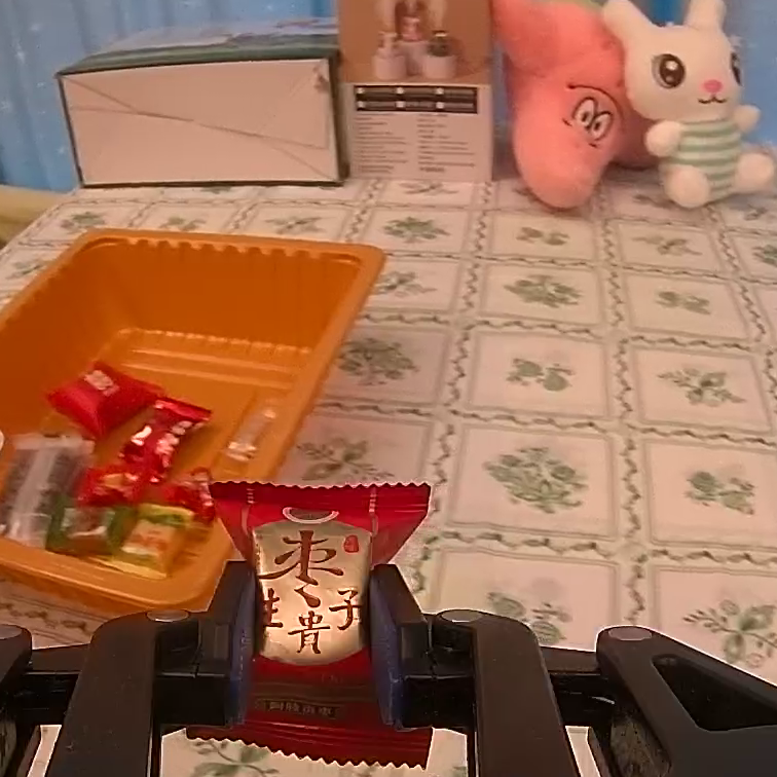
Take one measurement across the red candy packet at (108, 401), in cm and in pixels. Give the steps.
Real size ≈ 3.7 cm
Edges: (87, 370), (122, 422)
Size in pixels = √((122 - 87)² + (422 - 370)²) = 63 px
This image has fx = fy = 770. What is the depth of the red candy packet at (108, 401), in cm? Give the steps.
Depth = focal length · real size / size in pixels = 770 · 3.7 / 63 = 45.2 cm
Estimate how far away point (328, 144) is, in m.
0.665
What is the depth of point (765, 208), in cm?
59.5
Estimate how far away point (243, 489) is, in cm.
16.0
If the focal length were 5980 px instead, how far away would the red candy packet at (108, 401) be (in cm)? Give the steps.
Depth = focal length · real size / size in pixels = 5980 · 3.7 / 63 = 351.2 cm
